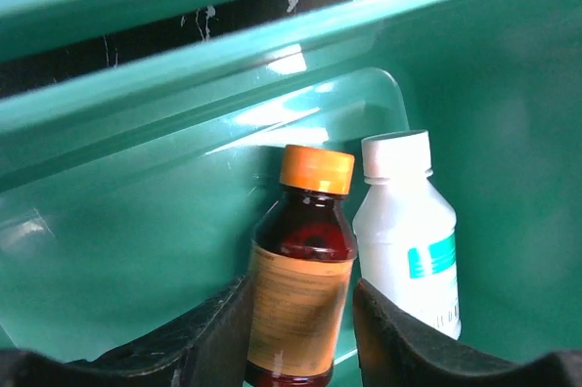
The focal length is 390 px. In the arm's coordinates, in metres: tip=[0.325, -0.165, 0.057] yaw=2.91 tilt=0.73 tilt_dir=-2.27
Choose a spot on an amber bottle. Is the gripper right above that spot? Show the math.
Amber bottle: at (304, 254)
Going straight down, the gripper lands at: (301, 285)
Gap right in the image ≈ -0.002 m
Gap up in the image ≈ 0.015 m
Image right, in the arm's axes = (cos(yaw), sin(yaw)) = (cos(2.91), sin(2.91)) = (-0.973, 0.230)
Image up, in the arm's axes = (-sin(yaw), cos(yaw)) = (-0.230, -0.973)
Move = gap right × image right + gap up × image up = -0.002 × (-0.973, 0.230) + 0.015 × (-0.230, -0.973) = (-0.002, -0.015) m
New position = tip + move = (0.325, -0.165) + (-0.002, -0.015) = (0.323, -0.180) m
Distance to move = √((-0.002)² + (-0.015)²) = 0.015 m
Lined up (within 0.02 m)? 0.015 < 0.02, so yes
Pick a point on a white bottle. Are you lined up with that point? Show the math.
White bottle: at (411, 245)
Going straight down, the gripper lands at: (301, 285)
Gap right in the image ≈ 0.045 m
Gap up in the image ≈ 0.013 m
Image right, in the arm's axes = (cos(yaw), sin(yaw)) = (cos(2.91), sin(2.91)) = (-0.973, 0.230)
Image up, in the arm's axes = (-sin(yaw), cos(yaw)) = (-0.230, -0.973)
Move = gap right × image right + gap up × image up = 0.045 × (-0.973, 0.230) + 0.013 × (-0.230, -0.973) = (-0.047, -0.002) m
New position = tip + move = (0.325, -0.165) + (-0.047, -0.002) = (0.278, -0.167) m
Distance to move = √((-0.047)² + (-0.002)²) = 0.047 m
Lined up (within 0.02 m)? 0.047 ≥ 0.02, so no
